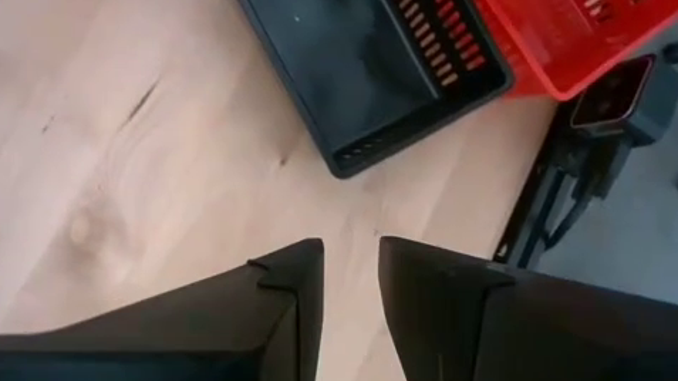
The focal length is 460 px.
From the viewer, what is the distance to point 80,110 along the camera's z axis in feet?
0.826

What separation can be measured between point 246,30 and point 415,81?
11.2 cm

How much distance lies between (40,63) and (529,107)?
1.015 ft

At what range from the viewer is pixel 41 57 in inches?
9.80

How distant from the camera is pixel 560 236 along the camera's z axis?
0.306 meters

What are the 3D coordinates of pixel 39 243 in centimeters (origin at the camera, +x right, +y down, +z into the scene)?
(-16.6, 3.0, 24.1)

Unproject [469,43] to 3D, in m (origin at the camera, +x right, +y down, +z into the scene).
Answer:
(0.072, -0.082, 0.260)

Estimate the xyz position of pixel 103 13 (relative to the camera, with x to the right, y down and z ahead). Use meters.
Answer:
(-0.140, -0.105, 0.259)

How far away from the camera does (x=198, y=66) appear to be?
0.885 ft

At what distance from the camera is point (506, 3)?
0.323 metres

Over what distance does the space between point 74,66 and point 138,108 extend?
4.4 centimetres

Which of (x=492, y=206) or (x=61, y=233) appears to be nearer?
(x=61, y=233)

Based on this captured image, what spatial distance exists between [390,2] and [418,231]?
149 mm

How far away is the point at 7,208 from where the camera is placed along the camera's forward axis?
23.8 centimetres

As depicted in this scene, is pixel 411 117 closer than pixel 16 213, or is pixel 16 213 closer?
pixel 16 213

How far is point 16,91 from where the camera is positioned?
0.801 feet

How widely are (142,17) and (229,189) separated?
11.6 cm

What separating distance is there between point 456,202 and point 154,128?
19.3 centimetres

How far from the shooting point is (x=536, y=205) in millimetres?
311

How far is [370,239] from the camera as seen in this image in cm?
28.7
